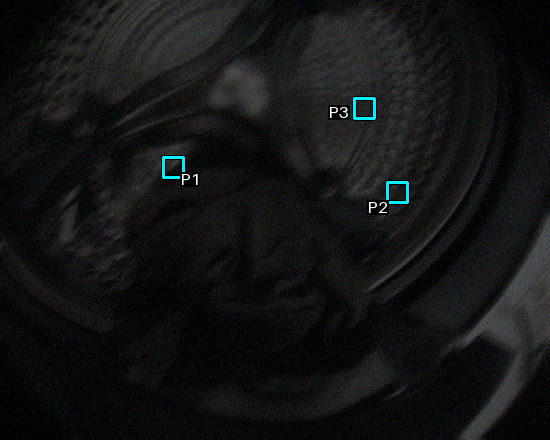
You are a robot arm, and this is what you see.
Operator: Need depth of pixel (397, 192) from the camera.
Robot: 7.9 inches
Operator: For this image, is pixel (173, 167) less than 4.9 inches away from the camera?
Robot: no
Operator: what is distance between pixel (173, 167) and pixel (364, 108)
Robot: 14.8 inches
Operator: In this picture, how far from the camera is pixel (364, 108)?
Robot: 9.0 inches
